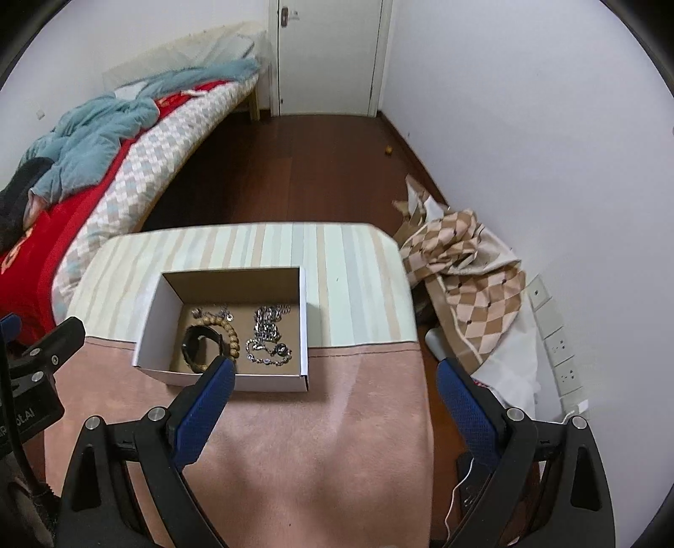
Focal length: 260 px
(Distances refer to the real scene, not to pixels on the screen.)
point (381, 354) ↔ point (121, 285) distance:
416 millimeters
point (121, 285) range from camera:
321 millimeters
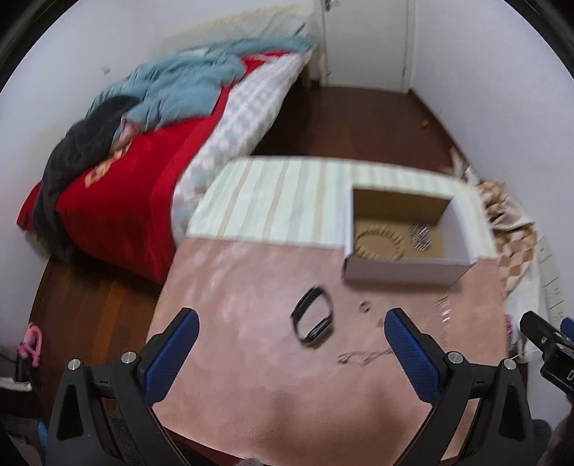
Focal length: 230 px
point (122, 208) ↔ point (222, 381) distance:
429 millimeters
point (222, 381) range from camera:
236 millimeters
